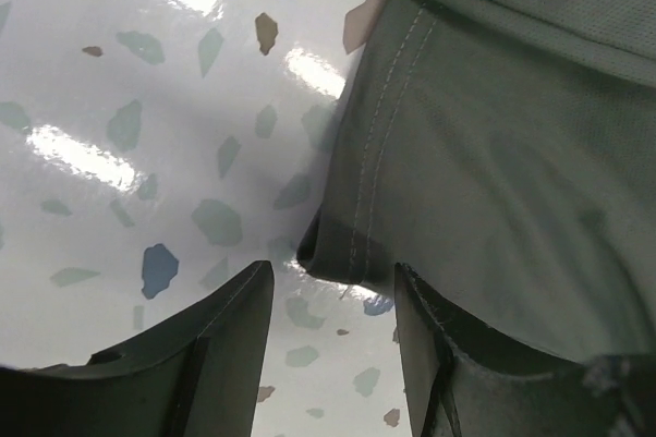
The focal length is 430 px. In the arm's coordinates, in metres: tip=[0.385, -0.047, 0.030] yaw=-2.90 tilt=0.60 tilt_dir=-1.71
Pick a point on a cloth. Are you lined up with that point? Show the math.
Cloth: pixel (514, 159)
Where the gripper would land if it went straight down: (323, 253)
Offset right in the image ≈ 0.077 m
Offset up in the image ≈ 0.033 m
Image right, in the arm's axes = (cos(yaw), sin(yaw)) = (cos(-2.90), sin(-2.90)) = (-0.971, -0.239)
Image up, in the arm's axes = (-sin(yaw), cos(yaw)) = (0.239, -0.971)
Move = offset right * image right + offset up * image up = 0.077 * (-0.971, -0.239) + 0.033 * (0.239, -0.971) = (-0.067, -0.050) m
Target = tip + move = (0.385, -0.047) + (-0.067, -0.050) = (0.318, -0.097) m
Distance to move = sqrt((-0.067)^2 + (-0.050)^2) = 0.084 m
Lined up (within 0.02 m)? 0.084 >= 0.02, so no
